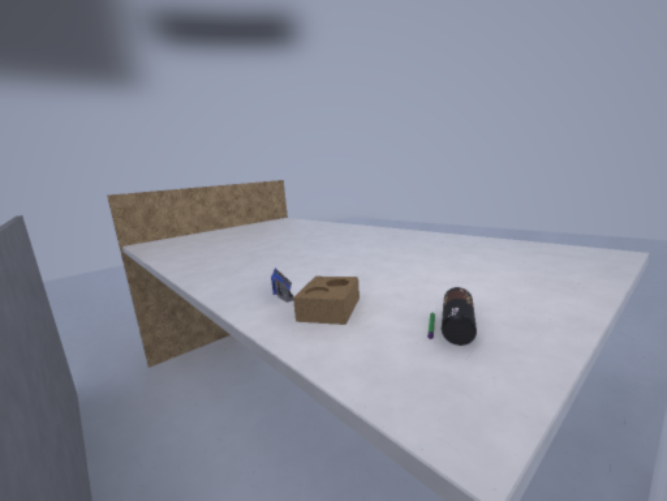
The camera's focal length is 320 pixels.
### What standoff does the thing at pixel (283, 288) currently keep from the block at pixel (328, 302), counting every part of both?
About 4.4 cm

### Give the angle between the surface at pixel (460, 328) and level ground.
About 90°

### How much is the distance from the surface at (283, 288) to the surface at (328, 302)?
About 17.3 cm

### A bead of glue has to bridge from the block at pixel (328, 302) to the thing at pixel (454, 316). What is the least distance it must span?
About 17.5 cm

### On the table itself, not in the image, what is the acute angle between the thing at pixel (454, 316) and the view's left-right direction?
About 70°

